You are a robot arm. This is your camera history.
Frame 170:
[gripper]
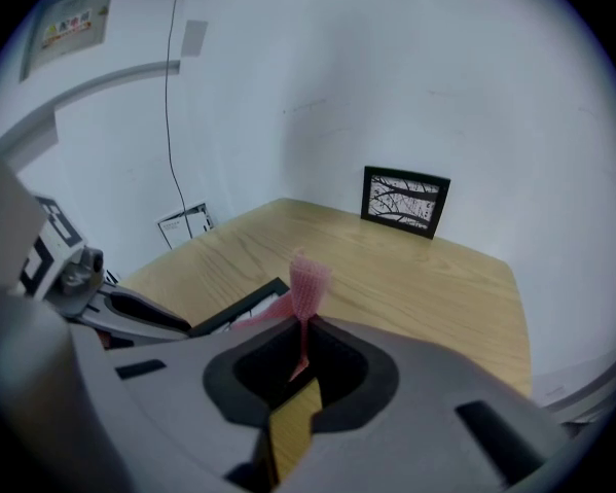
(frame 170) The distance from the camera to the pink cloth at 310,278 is 10 cm.
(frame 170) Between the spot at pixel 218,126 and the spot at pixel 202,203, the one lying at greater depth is the spot at pixel 202,203.
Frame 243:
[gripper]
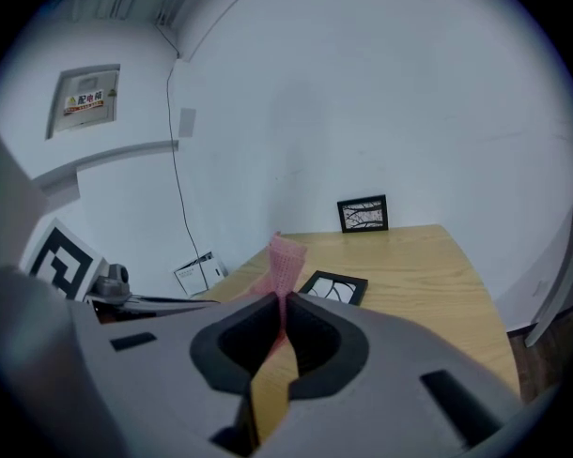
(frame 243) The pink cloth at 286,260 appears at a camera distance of 11 cm.
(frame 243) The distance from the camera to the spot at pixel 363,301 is 20 cm.
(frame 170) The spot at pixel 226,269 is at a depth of 22 cm.
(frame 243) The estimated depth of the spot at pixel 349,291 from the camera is 22 cm.
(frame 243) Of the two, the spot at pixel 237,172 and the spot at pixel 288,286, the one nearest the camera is the spot at pixel 288,286.
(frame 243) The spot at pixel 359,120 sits 31 cm from the camera.
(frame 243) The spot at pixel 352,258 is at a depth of 32 cm.
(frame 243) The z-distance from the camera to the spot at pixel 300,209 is 54 cm.
